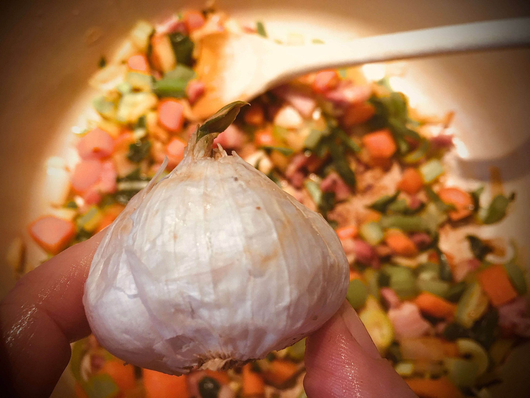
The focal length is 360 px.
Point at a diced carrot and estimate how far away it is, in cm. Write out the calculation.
Pixel: (52, 233)
Opposite edges: (28, 229), (73, 236)
Size in the image = √((73 - 28)² + (236 - 229)²) = 46 px
True size ≈ 1.5 cm
Depth = focal length · true size / size in the image = 360 · 1.5 / 46 = 11.7 cm
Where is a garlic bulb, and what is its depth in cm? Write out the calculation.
Pixel: (212, 265)
Opposite edges: (85, 310), (329, 227)
Size in the image = √((329 - 85)² + (310 - 227)²) = 258 px
True size ≈ 4.5 cm
Depth = focal length · true size / size in the image = 360 · 4.5 / 258 = 6.3 cm
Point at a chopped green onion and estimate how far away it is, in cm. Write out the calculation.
Pixel: (174, 82)
Opposite edges: (155, 94), (193, 70)
Size in the image = √((193 - 155)² + (94 - 70)²) = 45 px
True size ≈ 1.6 cm
Depth = focal length · true size / size in the image = 360 · 1.6 / 45 = 12.8 cm
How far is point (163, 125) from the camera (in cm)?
12.7
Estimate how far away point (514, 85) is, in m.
0.138
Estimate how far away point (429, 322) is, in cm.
11.6
